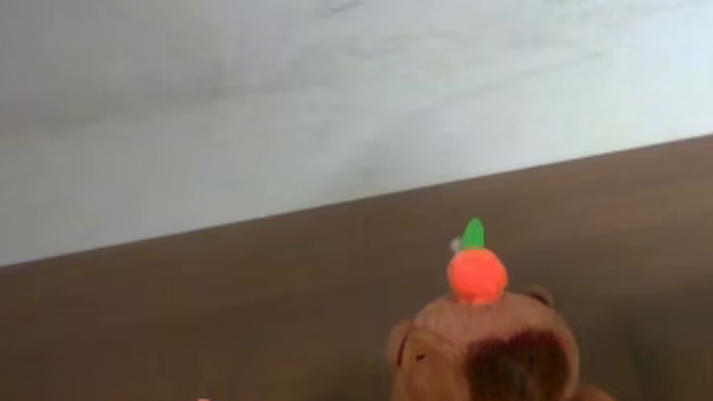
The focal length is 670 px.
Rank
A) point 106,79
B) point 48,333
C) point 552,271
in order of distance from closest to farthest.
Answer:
point 552,271
point 48,333
point 106,79

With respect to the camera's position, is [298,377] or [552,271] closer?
[298,377]

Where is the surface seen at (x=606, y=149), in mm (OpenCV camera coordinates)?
(235, -49, 609)

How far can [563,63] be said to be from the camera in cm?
58.1

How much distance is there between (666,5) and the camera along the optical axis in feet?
1.82

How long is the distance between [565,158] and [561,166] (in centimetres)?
1.5

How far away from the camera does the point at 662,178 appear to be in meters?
0.54

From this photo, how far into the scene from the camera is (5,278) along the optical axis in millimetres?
654

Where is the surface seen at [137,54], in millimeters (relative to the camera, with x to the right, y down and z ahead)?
(-177, -119, 602)

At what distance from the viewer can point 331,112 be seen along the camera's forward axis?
0.61 m

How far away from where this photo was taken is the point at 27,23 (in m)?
0.60

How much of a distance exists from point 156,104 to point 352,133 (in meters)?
0.17

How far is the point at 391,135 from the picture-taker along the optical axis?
2.020ft

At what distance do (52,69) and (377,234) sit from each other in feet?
0.99

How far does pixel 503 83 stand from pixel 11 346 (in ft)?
1.45

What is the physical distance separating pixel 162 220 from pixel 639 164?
440mm

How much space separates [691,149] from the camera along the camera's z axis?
0.57 m

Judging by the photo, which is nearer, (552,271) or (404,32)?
(552,271)

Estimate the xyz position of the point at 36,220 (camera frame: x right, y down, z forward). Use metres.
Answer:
(-0.288, 0.020, 0.664)

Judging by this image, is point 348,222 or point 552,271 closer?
point 552,271

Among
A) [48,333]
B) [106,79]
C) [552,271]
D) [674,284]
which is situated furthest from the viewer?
[106,79]

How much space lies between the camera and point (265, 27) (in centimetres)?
58.7

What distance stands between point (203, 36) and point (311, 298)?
0.24 metres
